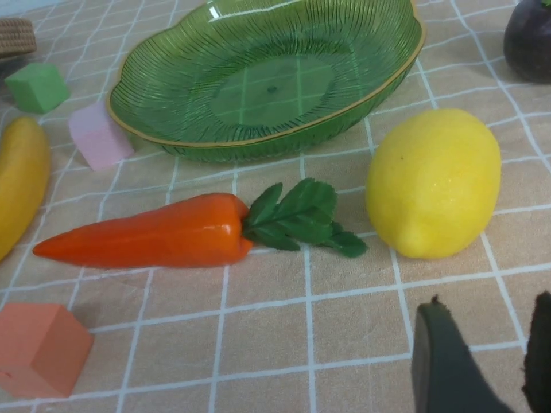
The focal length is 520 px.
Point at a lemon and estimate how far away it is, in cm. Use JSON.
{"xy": [432, 181], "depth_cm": 23.6}
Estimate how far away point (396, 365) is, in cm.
24.3
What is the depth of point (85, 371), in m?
0.279
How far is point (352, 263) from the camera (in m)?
0.291
